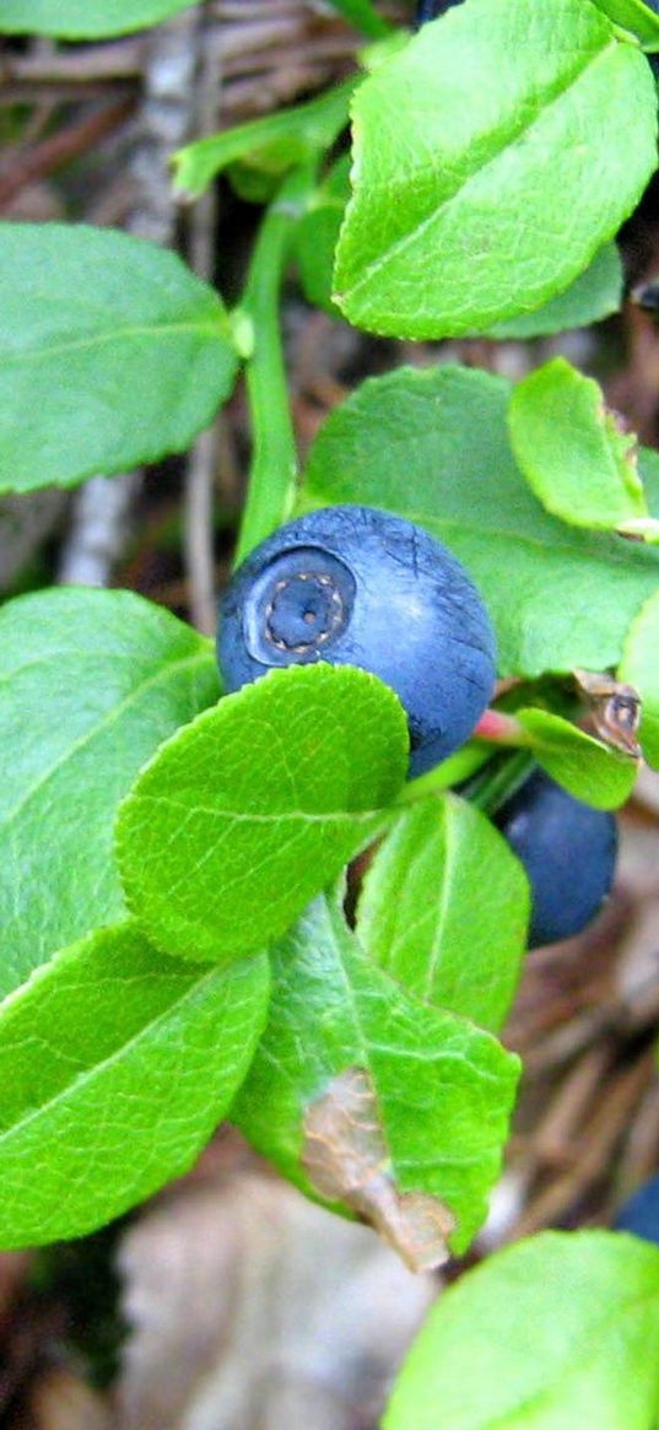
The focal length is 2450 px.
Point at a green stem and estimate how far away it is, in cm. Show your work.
Pixel: (269, 370)
Opposite edges: (237, 564), (295, 170)
Apparent span = sqrt((295 - 237)^2 + (564 - 170)^2) = 398 px
Physical span: about 1.3 cm
Depth = focal length * physical span / apparent span = 2450 * 1.3 / 398 = 8.0 cm
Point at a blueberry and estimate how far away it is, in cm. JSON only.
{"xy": [366, 618], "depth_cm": 6.3}
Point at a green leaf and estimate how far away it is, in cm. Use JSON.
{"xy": [374, 1093], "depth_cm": 6.5}
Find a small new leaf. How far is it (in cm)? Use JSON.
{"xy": [260, 808], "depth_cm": 6.1}
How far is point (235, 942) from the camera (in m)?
0.063
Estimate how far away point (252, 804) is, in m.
0.061
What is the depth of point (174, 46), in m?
0.103
